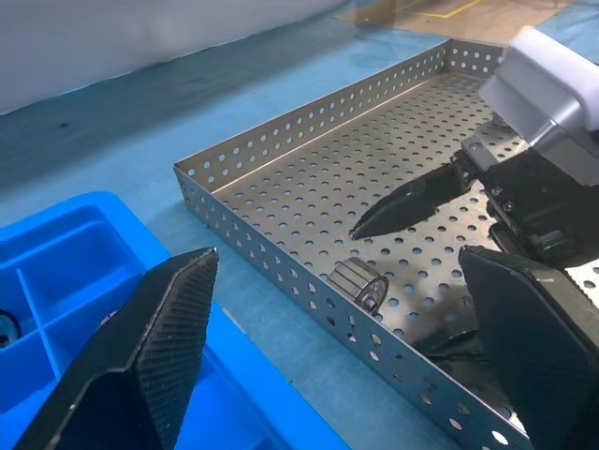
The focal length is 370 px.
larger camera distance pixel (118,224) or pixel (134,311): Pixel (118,224).
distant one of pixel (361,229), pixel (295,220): Pixel (295,220).
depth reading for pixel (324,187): 12.3 inches.
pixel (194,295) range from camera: 3.3 inches.
